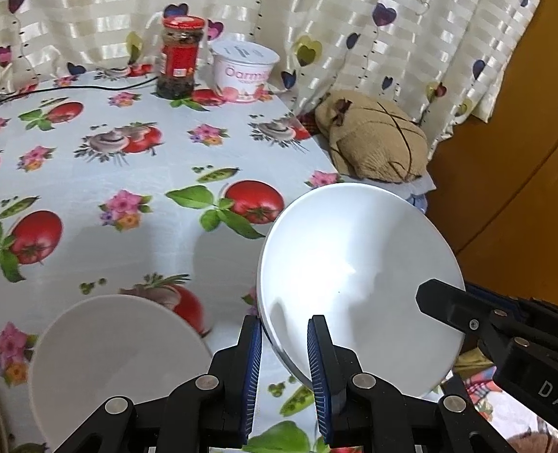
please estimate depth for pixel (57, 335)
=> The camera is 12.5 cm from pixel (57, 335).
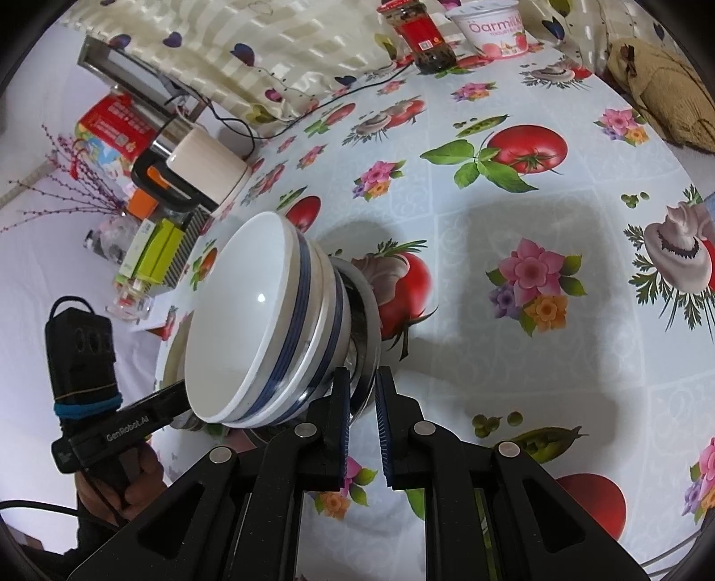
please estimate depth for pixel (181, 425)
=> The camera is 22.7 cm from pixel (181, 425).
